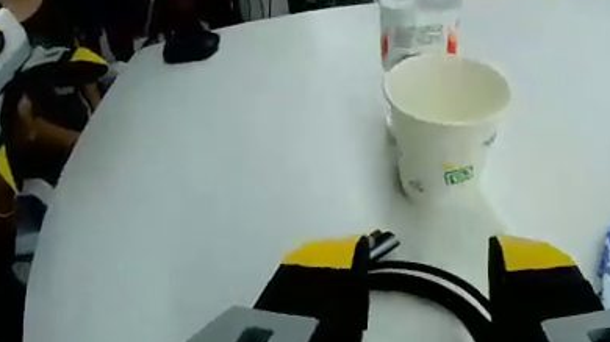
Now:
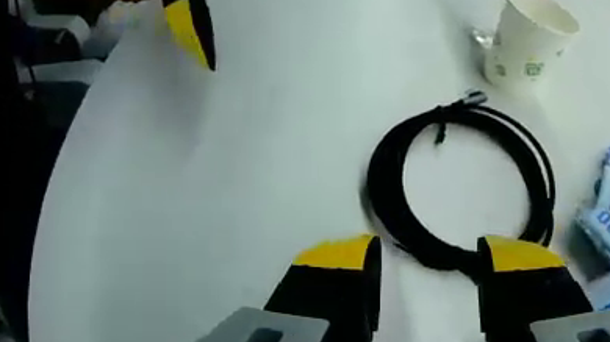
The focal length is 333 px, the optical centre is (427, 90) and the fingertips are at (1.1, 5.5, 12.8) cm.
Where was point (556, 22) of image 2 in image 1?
[473, 102]
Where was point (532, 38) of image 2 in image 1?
[439, 140]
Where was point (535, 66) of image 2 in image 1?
[460, 171]
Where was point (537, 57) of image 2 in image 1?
[455, 162]
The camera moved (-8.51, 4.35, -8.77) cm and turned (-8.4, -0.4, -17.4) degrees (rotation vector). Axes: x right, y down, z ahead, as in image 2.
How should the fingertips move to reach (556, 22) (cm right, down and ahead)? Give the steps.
Match in image 1: (473, 102)
Lens distortion: too large to triangulate
Depth by eye ≈ 29.3 cm
Right of the camera ≈ 12.2 cm
Down from the camera ≈ -6.5 cm
From the fingertips = (right, down, depth) − fingertips = (12.2, -6.5, 29.3) − (1.1, 5.5, 12.8) = (11.1, -12.0, 16.5) cm
Between the fingers? no
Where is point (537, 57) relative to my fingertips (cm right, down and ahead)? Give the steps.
Match in image 1: (455, 162)
Lens distortion: small
Corrected for the turn = (455, 162) rotated by (8.4, 0.4, 17.4) degrees = (442, 118)
Parallax in x = 442 − 537 = -95 px
Pixels from centre = 442 − 427 = 15 px
Depth = (focal length × move right − pixels from centre × move ahead) ÷ parallax = (333 × (-8.51) − 15 × (-8.77)) ÷ (-95) = (-2833.83 − (-131.55)) ÷ (-95) = -2702.28 ÷ (-95) = 28.4 cm
Right of the camera ≈ 9.8 cm
Down from the camera ≈ -3.0 cm
From the fingertips = (right, down, depth) − fingertips = (9.8, -3.0, 28.4) − (1.1, 5.5, 12.8) = (8.7, -8.5, 15.6) cm
Between the fingers? no
